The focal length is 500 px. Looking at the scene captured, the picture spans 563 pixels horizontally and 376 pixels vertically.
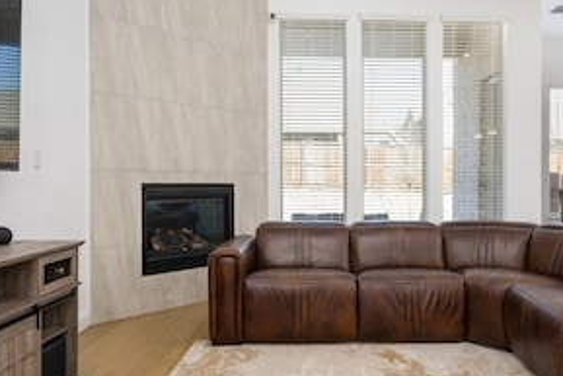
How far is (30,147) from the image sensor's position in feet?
11.0

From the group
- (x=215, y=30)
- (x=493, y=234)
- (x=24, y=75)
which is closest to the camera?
(x=24, y=75)

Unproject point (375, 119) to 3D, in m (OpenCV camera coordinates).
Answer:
(1.06, -0.75, 5.47)

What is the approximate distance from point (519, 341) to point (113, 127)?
3.39 meters

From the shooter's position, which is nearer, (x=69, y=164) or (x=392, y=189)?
(x=69, y=164)

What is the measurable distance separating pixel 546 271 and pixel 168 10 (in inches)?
151

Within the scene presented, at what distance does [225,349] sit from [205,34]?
295cm

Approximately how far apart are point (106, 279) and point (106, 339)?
623mm

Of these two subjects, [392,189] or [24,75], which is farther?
[392,189]

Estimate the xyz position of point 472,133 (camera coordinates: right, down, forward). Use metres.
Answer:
(2.16, -0.61, 5.43)

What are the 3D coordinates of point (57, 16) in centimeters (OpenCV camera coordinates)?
(-152, -119, 368)

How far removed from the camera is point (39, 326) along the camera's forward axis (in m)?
2.38

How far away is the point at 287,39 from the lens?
18.0 feet

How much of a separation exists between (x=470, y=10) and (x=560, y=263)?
3142 millimetres

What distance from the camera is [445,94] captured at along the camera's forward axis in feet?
17.8

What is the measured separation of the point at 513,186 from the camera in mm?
5263

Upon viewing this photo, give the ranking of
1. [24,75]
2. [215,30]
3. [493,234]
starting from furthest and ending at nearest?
[215,30] > [493,234] > [24,75]

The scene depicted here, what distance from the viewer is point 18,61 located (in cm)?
287

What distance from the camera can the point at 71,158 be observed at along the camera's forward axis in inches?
152

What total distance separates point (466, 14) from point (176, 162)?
348 cm

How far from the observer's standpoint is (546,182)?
25.2 ft

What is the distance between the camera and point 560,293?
2.85 metres

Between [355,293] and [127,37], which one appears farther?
[127,37]
